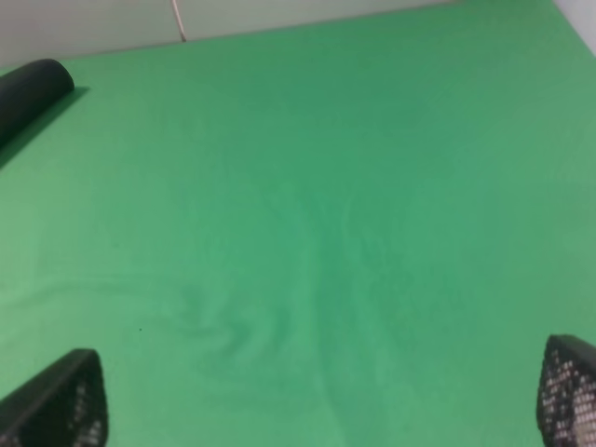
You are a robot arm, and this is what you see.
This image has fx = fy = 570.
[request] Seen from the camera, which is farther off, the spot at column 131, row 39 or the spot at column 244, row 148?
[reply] spot at column 131, row 39
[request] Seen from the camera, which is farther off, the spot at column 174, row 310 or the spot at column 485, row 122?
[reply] spot at column 485, row 122
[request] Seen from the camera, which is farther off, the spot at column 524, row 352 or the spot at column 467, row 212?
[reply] spot at column 467, row 212
